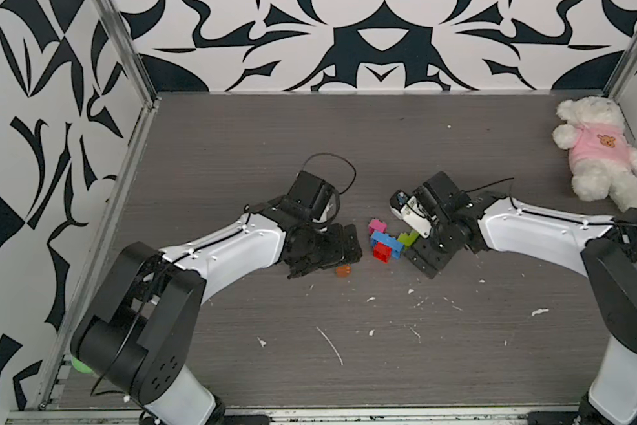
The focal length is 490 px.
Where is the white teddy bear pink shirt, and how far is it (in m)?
(605, 162), 1.002 m
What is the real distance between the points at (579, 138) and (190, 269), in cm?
83.5
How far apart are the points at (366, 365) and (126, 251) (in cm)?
49.7
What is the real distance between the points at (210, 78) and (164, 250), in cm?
79.5
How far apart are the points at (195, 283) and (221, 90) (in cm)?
85.7
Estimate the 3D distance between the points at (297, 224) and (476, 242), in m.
0.25
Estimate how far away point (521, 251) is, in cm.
63.4
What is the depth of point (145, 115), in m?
1.25
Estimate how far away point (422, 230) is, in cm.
85.6
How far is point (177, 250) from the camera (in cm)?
51.2
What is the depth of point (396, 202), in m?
0.87
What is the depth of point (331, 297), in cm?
90.2
